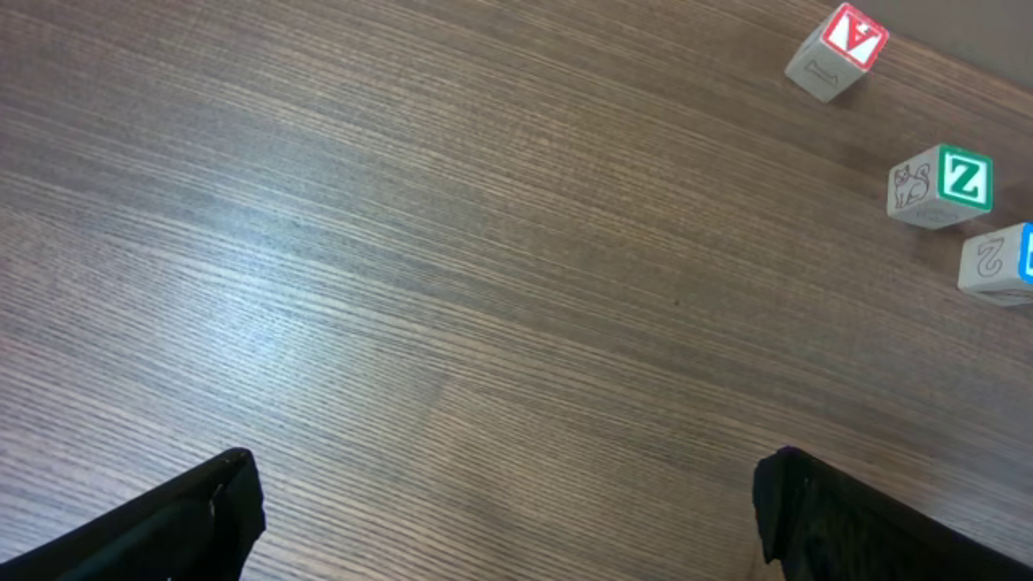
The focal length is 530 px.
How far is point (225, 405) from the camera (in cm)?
22.3
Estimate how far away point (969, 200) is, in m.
0.251
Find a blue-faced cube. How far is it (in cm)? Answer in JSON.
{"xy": [995, 275], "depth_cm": 25.9}
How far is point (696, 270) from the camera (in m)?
0.261
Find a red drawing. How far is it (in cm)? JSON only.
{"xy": [856, 34], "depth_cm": 26.4}
